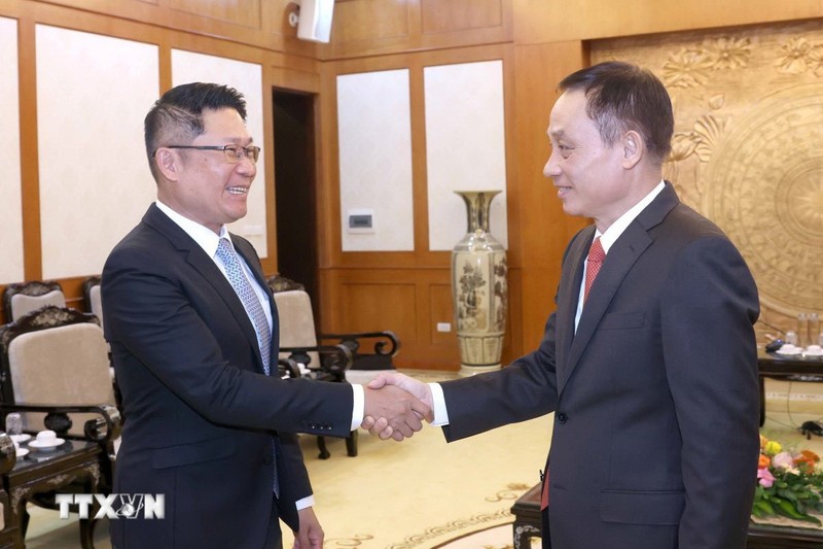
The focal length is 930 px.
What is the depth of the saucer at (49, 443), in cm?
421.5
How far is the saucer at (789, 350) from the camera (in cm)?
625.0
